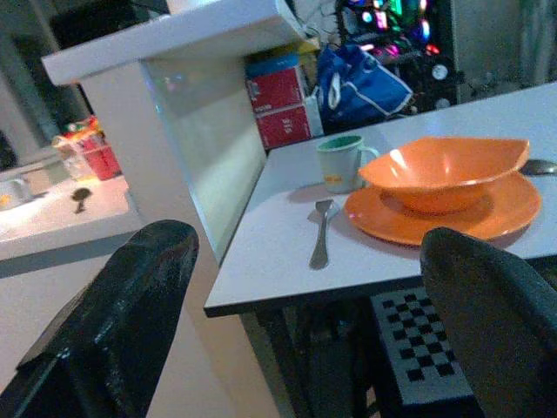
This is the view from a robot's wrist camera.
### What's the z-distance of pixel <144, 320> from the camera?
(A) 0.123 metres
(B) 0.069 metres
B

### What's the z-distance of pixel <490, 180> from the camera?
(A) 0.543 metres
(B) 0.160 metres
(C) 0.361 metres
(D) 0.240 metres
C

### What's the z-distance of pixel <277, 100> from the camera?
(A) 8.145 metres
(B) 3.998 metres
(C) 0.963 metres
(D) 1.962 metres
C

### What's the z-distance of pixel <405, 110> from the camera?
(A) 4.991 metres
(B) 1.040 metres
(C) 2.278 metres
B

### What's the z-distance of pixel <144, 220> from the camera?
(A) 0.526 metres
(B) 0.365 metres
A

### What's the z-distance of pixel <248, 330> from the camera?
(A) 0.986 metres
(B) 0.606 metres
B

